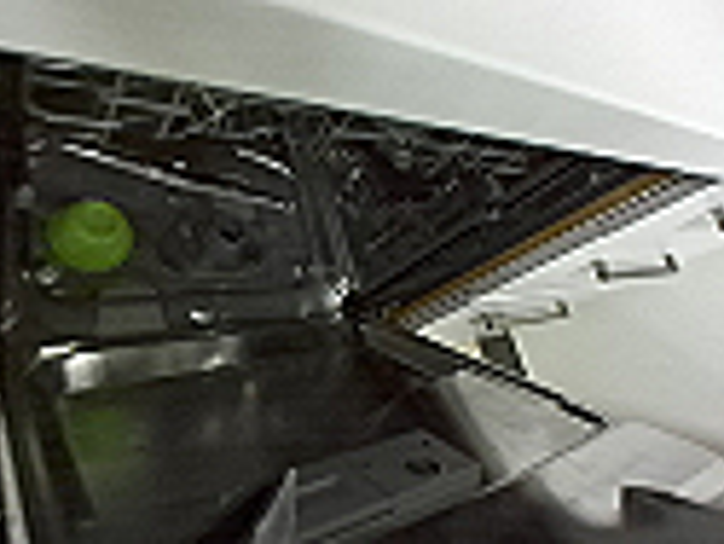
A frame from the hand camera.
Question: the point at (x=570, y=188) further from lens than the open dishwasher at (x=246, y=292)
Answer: No.

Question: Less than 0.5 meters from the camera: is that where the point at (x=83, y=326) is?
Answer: No.

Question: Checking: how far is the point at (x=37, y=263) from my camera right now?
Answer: Roughly 763 millimeters from the viewpoint.

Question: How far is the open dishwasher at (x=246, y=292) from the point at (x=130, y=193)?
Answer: ~249 millimeters

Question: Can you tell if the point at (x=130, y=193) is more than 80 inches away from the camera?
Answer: No.

